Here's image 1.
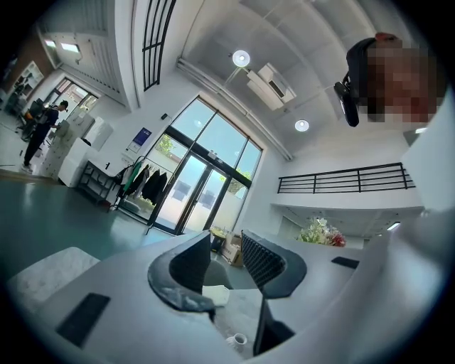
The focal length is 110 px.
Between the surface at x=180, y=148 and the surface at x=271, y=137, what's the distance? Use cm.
356

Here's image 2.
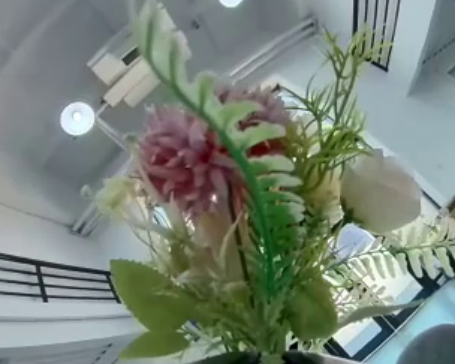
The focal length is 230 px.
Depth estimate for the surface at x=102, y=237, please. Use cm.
431

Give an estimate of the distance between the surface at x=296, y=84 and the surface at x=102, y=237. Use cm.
466

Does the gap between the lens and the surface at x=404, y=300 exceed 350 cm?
no

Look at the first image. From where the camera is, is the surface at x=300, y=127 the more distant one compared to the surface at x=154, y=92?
yes

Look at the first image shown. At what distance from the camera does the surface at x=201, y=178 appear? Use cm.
321

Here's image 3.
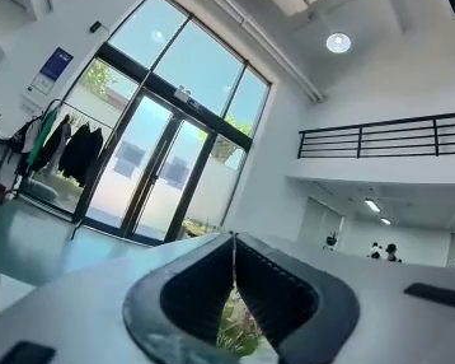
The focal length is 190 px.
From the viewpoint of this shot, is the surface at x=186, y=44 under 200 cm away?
no

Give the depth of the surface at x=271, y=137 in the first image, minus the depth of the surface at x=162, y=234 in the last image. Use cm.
80

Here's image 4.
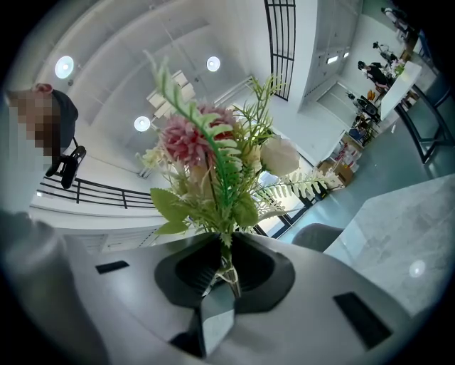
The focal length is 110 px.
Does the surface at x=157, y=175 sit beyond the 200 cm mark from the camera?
yes

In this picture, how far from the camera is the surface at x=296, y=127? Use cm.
289

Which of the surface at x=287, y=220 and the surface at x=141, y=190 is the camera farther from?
surface at x=141, y=190

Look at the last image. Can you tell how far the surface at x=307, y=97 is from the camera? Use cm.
296

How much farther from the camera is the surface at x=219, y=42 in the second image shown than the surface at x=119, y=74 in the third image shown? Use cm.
215

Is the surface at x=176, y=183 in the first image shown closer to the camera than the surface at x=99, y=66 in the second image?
yes

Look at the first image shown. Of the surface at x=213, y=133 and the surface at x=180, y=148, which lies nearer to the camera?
surface at x=180, y=148

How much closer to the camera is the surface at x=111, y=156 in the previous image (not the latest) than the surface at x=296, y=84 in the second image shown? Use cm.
130

